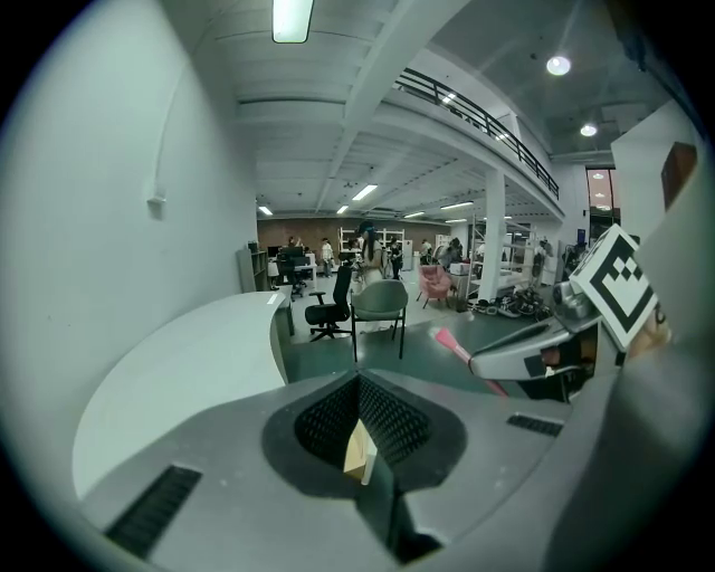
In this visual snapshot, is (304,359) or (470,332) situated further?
(470,332)

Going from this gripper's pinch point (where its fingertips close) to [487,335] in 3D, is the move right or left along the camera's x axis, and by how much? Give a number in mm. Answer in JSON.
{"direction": "right", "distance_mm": 1689}

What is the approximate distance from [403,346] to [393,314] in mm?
516

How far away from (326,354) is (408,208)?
5.158m

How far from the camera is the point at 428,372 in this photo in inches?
52.80

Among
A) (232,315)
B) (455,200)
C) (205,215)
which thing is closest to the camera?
(232,315)

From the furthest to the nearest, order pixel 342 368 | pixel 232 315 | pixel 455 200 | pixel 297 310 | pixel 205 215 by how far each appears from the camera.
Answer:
pixel 455 200 → pixel 297 310 → pixel 342 368 → pixel 205 215 → pixel 232 315

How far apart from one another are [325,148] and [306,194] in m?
2.564

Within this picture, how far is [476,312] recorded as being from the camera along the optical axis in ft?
8.306

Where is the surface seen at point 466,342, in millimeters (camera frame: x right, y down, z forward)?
(1302, 640, 1732)

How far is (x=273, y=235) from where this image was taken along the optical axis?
5.025 metres

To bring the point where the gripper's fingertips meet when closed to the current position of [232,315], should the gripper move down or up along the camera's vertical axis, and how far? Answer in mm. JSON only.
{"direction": "down", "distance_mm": 72}

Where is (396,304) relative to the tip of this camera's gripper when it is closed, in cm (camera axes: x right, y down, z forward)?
(31.5, 7.7, 121.6)

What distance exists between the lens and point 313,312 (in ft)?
6.618

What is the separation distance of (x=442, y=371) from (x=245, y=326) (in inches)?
61.04

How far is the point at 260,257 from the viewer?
1.937 metres

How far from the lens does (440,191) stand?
4.178 m

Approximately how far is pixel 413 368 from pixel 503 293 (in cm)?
298.5

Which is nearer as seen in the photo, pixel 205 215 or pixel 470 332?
pixel 205 215

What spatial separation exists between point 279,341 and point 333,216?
438.6 centimetres

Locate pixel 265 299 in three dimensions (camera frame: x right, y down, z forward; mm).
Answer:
(-513, 67, 894)

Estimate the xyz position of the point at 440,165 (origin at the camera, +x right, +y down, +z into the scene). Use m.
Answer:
(1.666, -2.401, 2.681)

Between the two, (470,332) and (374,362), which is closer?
(374,362)

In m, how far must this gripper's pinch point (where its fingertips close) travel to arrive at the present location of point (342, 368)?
1.489

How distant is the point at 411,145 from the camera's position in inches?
82.60

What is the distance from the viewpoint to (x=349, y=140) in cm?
175.9

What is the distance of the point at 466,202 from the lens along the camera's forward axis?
3.955 metres
